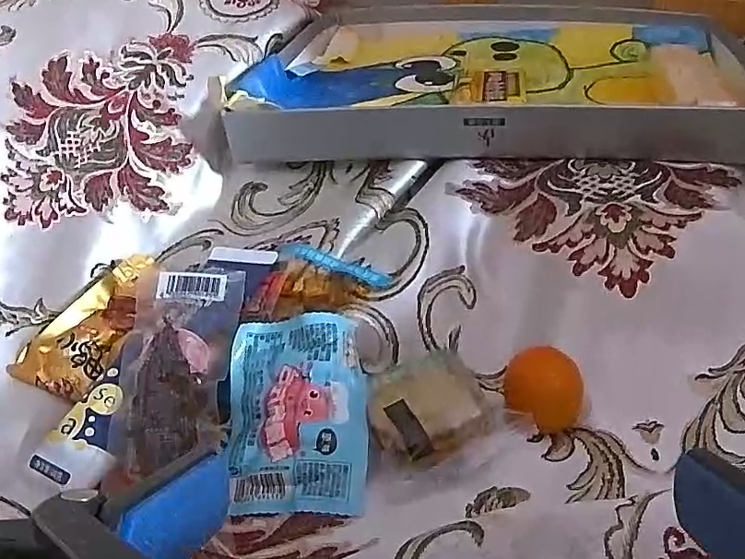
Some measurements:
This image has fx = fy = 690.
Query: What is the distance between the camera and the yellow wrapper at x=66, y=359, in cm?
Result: 29.7
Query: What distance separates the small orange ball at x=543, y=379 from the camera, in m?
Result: 0.278
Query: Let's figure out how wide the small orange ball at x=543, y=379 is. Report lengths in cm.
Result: 3.7
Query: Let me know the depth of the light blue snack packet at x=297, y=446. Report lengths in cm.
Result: 26.2
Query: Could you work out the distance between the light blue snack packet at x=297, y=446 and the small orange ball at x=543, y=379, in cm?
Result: 10.2
